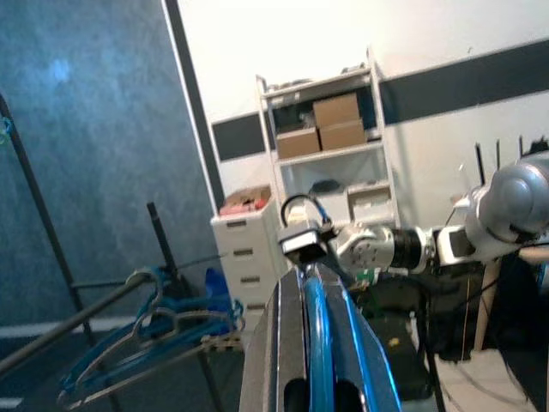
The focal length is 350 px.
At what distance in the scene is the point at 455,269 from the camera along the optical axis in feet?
1.471

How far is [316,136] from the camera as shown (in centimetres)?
149.7

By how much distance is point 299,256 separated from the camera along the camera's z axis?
0.402 m

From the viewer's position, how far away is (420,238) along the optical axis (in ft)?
1.510

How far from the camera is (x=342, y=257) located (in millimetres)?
437

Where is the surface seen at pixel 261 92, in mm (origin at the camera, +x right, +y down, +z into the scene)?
(-77, -533, 1652)

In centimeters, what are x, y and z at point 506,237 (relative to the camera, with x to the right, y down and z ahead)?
(23.9, 3.4, 36.2)

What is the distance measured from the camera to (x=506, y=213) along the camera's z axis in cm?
34.1

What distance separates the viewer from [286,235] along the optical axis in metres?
0.412

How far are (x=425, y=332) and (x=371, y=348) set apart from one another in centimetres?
99.9

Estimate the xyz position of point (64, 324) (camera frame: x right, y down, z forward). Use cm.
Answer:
(-27.9, 15.8, 45.5)

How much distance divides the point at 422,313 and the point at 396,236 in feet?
1.798

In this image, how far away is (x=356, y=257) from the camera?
442 millimetres

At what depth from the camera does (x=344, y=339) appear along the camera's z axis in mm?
77

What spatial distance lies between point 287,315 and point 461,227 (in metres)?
0.424
